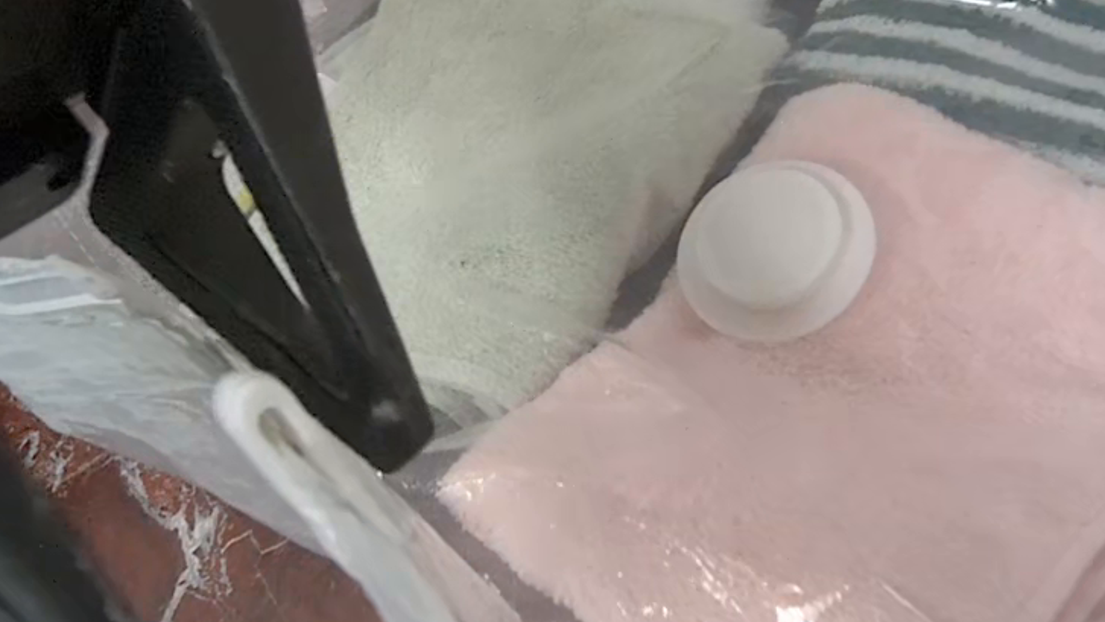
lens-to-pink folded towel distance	23.1 cm
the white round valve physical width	5.2 cm
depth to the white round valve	27.3 cm
